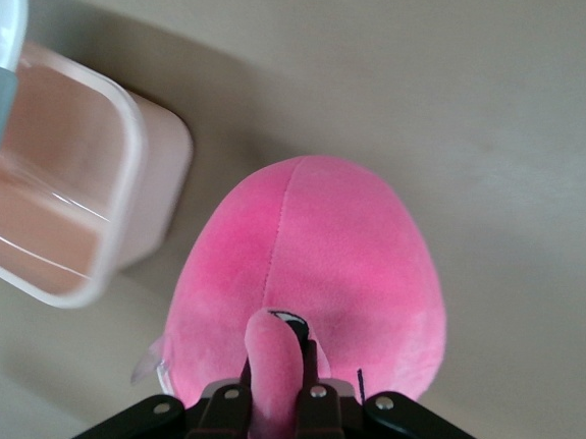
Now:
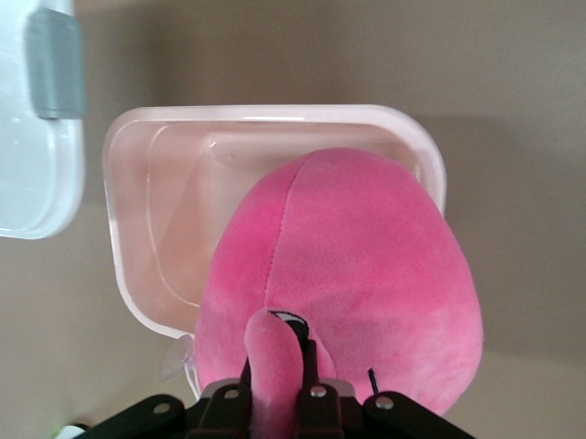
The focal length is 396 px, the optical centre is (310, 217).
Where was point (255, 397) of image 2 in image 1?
on the gripper
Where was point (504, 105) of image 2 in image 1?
[257, 130]
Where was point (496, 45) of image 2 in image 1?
[264, 82]
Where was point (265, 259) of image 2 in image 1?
moved
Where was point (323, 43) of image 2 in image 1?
[146, 22]
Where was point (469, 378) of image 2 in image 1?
moved
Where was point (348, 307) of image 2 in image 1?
moved
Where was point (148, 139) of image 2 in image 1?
out of view
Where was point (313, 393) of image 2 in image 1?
on the gripper
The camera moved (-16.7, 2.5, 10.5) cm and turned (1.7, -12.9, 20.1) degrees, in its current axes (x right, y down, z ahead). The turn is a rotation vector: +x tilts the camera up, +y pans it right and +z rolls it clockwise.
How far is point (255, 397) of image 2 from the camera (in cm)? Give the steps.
In image 1: it moves with the camera, so can't triangulate
Depth by eye ≈ 11.5 cm
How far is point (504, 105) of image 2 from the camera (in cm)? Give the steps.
In image 1: (257, 130)
Lens distortion: small
Corrected for the turn = (257, 130) rotated by (-1.7, 12.9, -20.1) degrees = (321, 151)
Disparity in x = 321 - 504 = -183 px
Pixels from centre = 321 - 310 = 11 px
Depth = (focal length · move right - pixels from centre · move ahead) / disparity = (396 · (-16.7) - 11 · 10.5) / (-183) = (-6613.2 - 115.5) / (-183) = -6728.7 / (-183) = 36.8 cm
